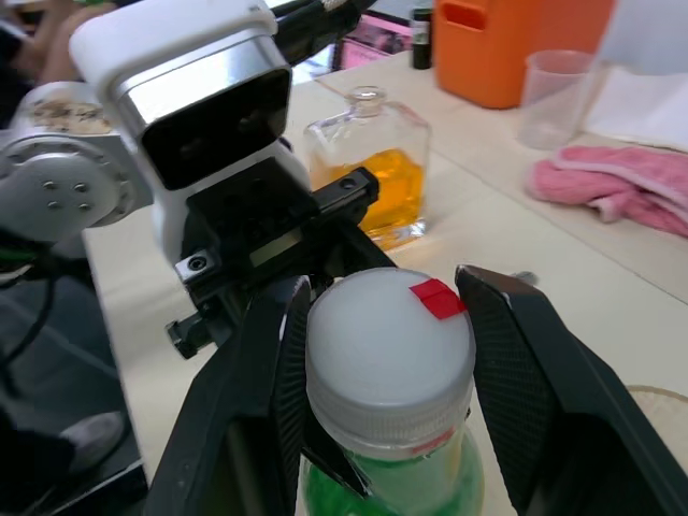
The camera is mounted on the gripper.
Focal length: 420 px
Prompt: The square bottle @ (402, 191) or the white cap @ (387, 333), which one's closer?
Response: The white cap, it seems.

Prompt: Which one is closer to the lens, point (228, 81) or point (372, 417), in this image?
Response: It's point (372, 417).

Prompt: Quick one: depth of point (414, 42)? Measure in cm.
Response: About 67.5 centimeters from the camera.

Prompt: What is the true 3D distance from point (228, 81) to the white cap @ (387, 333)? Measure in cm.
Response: Approximately 6.6 centimeters.

